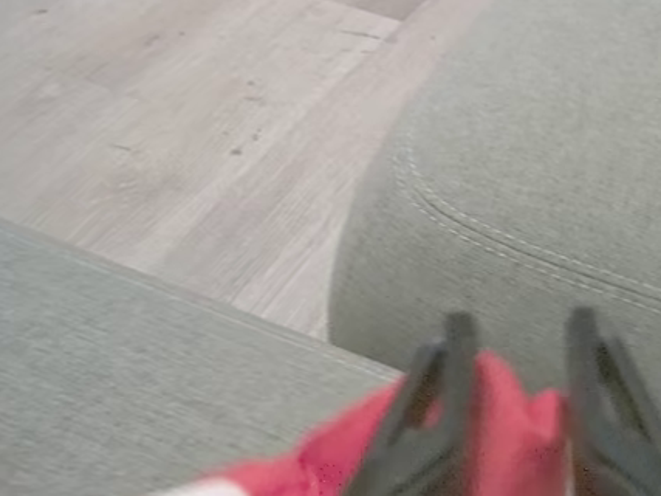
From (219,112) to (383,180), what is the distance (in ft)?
1.973

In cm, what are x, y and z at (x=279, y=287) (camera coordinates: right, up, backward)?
(-4.6, -3.8, -75.6)

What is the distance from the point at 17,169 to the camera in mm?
904

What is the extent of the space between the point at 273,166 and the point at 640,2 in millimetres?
527

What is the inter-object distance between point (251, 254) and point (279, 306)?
0.077 metres

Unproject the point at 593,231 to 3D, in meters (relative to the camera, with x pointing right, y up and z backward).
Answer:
(0.112, 0.007, -0.315)

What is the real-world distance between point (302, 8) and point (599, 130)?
0.818 meters

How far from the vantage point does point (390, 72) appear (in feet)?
3.219

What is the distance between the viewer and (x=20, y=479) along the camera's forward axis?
0.746 feet

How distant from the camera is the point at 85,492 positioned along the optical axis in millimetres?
222

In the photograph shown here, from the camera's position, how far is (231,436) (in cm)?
23.8

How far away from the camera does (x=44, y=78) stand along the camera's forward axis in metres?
1.015

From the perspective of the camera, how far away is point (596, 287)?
1.011 ft

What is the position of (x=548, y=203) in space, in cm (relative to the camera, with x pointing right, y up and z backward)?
(9.5, 2.0, -32.7)

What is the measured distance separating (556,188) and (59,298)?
20.0 centimetres

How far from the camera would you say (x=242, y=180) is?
2.836 feet

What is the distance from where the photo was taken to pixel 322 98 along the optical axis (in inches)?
37.53
